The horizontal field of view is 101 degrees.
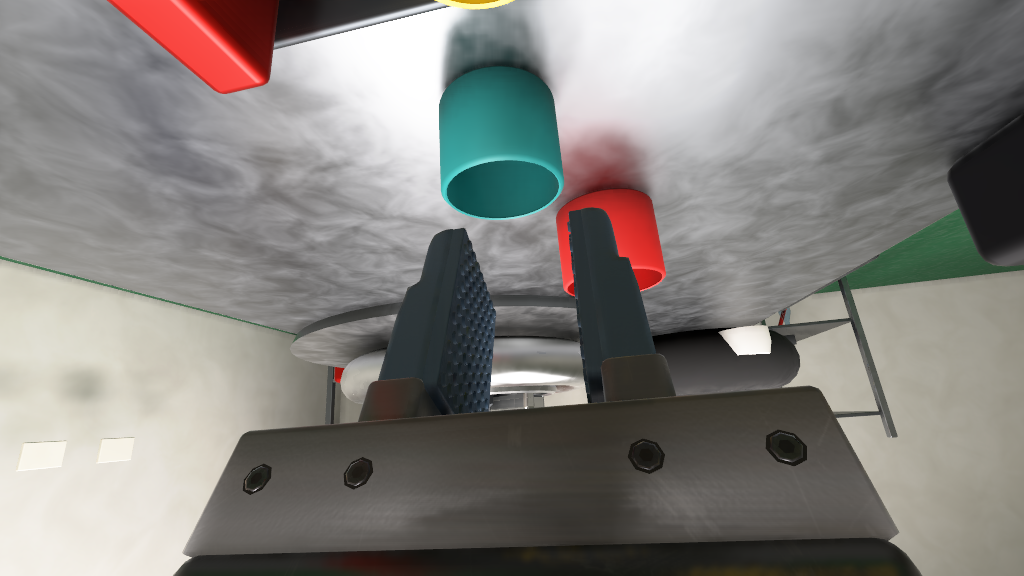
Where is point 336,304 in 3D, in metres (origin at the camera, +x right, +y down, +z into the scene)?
(-0.319, 0.030, 0.775)

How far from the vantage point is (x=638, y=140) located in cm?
37.2

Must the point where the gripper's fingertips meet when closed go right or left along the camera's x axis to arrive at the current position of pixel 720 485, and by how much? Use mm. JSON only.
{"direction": "right", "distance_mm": 22}

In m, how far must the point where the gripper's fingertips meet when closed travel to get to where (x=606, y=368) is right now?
0.060

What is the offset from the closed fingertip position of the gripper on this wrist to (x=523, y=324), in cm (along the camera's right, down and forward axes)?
(1.9, 8.4, 77.5)

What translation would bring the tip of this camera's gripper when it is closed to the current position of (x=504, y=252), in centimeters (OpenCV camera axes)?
(-1.5, -4.3, 46.5)

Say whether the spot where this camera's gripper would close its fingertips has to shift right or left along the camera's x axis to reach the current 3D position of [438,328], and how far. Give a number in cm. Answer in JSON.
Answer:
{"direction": "left", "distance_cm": 2.1}

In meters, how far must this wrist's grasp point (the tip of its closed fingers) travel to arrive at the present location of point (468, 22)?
0.194

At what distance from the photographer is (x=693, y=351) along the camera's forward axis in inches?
48.55

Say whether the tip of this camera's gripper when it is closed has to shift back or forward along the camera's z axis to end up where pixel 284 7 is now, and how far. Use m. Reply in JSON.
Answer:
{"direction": "forward", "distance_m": 0.077}

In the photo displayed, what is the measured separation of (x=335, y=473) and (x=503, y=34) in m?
0.267

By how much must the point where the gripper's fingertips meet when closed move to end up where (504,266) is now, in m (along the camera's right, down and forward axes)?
(-0.016, -0.027, 0.519)

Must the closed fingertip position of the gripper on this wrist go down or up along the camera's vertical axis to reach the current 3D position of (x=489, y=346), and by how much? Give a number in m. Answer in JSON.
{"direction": "down", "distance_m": 0.024}

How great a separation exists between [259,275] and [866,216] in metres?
0.839

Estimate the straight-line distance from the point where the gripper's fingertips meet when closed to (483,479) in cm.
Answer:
7.8

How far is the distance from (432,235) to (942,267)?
5.169 meters

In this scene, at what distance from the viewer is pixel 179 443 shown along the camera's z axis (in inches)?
122.67

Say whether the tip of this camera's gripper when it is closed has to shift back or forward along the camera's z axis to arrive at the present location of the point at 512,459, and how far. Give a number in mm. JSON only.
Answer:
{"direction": "back", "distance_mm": 69}

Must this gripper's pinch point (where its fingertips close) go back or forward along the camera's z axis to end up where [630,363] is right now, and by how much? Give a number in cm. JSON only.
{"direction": "back", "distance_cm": 5.5}

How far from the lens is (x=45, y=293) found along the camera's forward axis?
8.047ft
